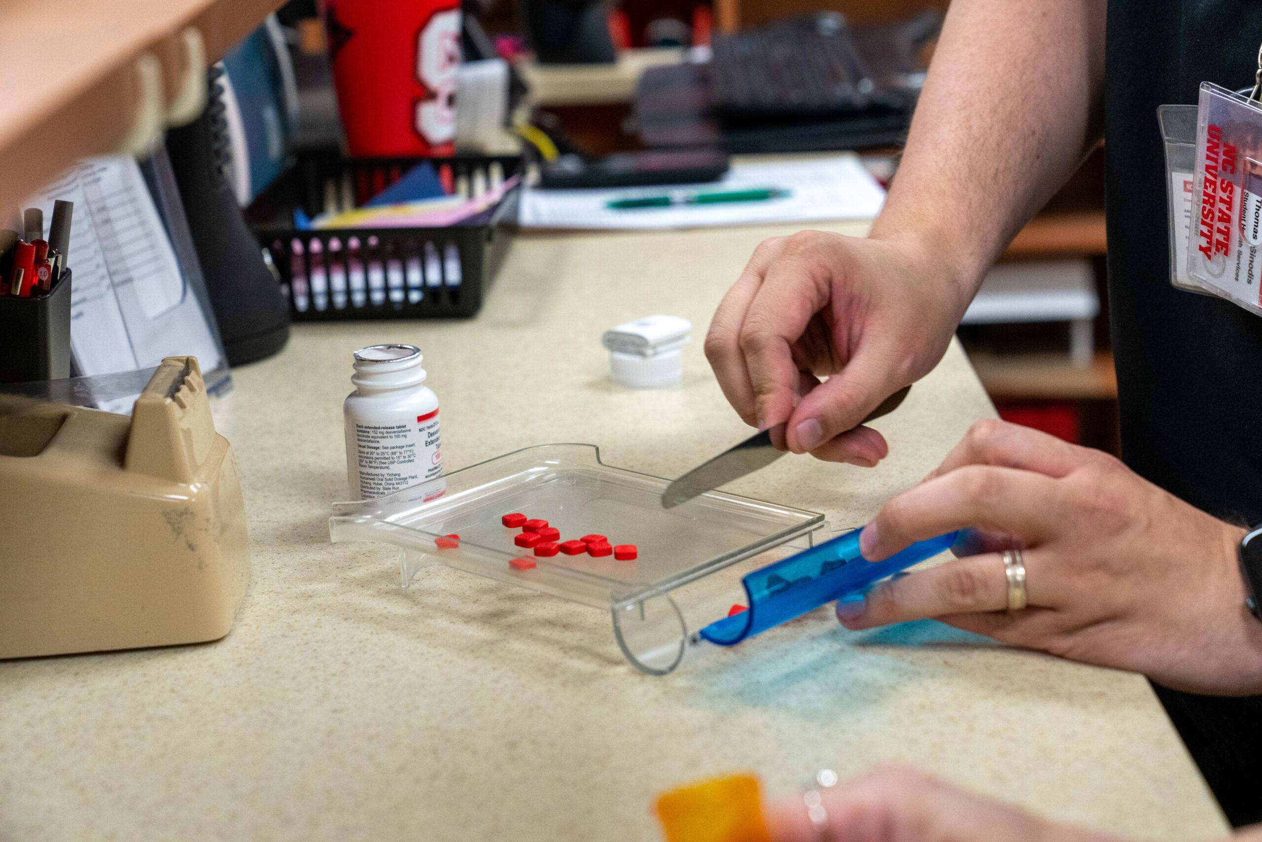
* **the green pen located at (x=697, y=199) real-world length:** 0.5 ft
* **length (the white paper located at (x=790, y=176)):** 1.0 ft
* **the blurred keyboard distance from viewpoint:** 5.6 ft
